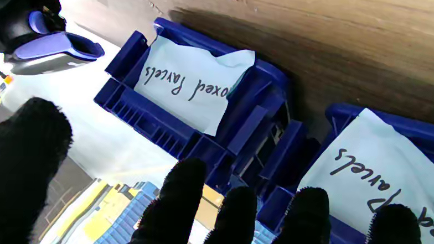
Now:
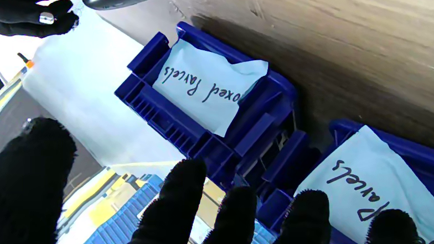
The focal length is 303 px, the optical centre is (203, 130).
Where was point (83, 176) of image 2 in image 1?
[74, 191]
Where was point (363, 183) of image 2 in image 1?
[370, 172]
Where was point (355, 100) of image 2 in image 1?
[352, 83]
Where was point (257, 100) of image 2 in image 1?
[247, 93]
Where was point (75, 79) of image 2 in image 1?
[57, 91]
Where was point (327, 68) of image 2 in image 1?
[319, 51]
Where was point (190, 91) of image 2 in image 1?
[174, 90]
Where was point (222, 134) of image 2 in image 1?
[213, 132]
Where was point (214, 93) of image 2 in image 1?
[200, 90]
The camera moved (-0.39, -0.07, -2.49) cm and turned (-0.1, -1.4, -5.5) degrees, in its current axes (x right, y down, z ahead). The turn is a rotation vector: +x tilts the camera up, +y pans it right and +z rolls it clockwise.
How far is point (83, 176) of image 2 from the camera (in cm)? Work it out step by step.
Same point in image 1: (74, 191)
Lens distortion: small
Without the rotation = (74, 191) rotated by (0.1, 1.4, 5.5) degrees = (78, 178)
Disparity in x = 78 - 83 = -5 px, too small to triangulate
Estimated depth ≈ 77.9 cm
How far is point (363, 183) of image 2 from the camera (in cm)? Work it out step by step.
Same point in image 1: (370, 172)
Lens distortion: small
Without the rotation = (370, 172) rotated by (0.1, 1.4, 5.5) degrees = (375, 188)
Disparity in x = 375 - 363 = 12 px
Pixels from centre = 375 - 203 = 172 px
Depth = (focal length * move right - pixels from centre * move ahead) / disparity = (303 * (-0.39) - 172 * (-2.49)) / 12 = (-118.17 - (-428.28)) / 12 = 310.11 / 12 = 25.8 cm
